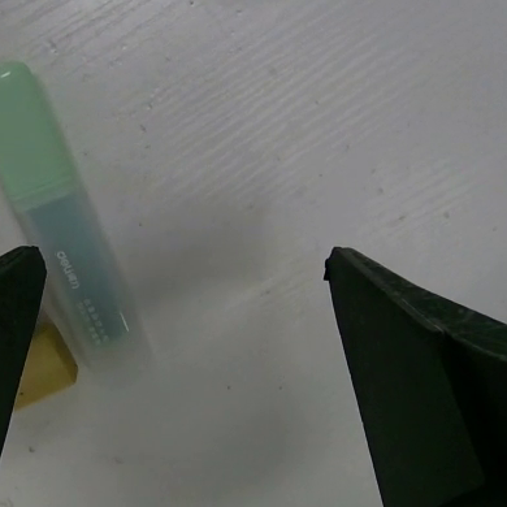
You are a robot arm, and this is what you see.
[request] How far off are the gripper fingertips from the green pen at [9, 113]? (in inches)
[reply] 3.1 in
